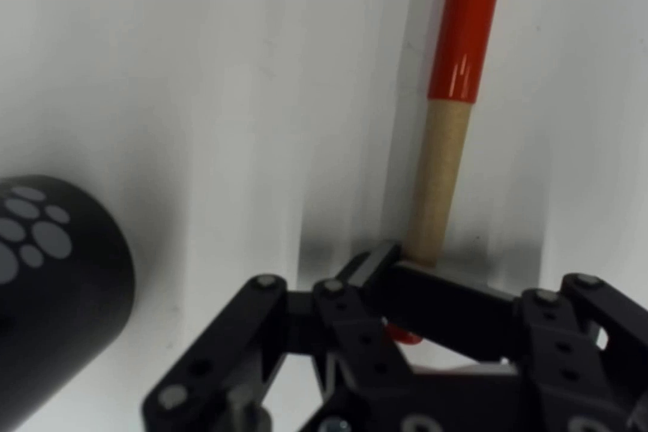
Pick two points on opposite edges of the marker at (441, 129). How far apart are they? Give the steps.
Actual span ≈ 1.3 cm
Endpoints: (425, 126), (466, 134)
Span in pixels = √((466 − 425)² + (134 − 126)²) = 42 px
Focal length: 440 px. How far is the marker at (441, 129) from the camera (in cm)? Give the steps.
Distance from the camera = focal length × actual span / span in pixels = 440 × 1.3 / 42 = 13.6 cm
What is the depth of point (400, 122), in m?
0.156
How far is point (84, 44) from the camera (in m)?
0.166
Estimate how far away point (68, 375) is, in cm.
14.2
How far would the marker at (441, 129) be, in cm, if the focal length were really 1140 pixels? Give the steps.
Distance from the camera = focal length × actual span / span in pixels = 1140 × 1.3 / 42 = 35.3 cm
